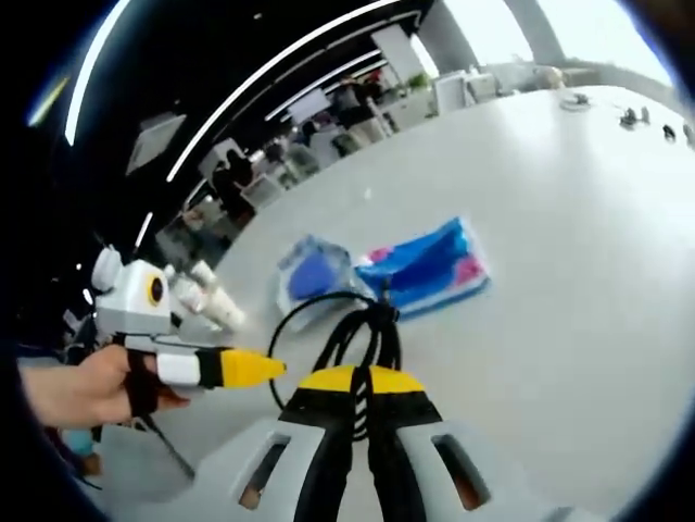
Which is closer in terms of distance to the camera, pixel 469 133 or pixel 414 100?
pixel 469 133

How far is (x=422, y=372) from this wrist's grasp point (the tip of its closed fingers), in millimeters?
67

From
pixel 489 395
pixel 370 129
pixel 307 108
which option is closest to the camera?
pixel 489 395

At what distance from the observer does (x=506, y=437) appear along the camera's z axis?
0.096 metres

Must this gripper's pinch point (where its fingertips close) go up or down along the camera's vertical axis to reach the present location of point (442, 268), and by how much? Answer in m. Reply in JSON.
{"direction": "up", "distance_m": 0.053}

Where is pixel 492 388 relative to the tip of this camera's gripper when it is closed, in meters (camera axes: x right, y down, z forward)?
(0.085, 0.033, 0.001)

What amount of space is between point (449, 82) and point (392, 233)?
1.507 metres

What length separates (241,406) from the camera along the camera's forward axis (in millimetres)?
237

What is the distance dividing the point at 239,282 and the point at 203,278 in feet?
1.042

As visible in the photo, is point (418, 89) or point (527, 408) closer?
point (527, 408)

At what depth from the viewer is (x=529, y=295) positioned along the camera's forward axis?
159 millimetres

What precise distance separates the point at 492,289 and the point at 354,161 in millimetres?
789

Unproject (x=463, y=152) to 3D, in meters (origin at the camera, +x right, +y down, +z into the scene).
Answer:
(0.226, -0.245, 0.418)

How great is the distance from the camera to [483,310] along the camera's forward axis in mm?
178

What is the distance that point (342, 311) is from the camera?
0.271 m

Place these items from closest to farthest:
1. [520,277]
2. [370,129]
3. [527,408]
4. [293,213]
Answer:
[527,408], [520,277], [293,213], [370,129]

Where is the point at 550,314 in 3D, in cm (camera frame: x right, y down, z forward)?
(15.5, 4.0, 13.6)

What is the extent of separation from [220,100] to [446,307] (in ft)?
15.539

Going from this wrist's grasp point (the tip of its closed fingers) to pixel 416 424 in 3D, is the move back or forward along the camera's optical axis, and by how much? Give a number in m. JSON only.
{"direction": "back", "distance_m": 0.070}

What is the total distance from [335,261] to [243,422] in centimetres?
27.1

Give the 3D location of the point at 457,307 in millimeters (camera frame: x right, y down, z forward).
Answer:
(91, 38, 195)

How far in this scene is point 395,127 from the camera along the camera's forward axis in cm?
260.1

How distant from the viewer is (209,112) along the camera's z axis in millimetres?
2840

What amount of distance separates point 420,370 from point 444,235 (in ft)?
0.422

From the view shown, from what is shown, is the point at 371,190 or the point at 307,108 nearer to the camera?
the point at 371,190

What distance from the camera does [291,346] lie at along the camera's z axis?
274 mm

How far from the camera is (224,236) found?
3686 mm
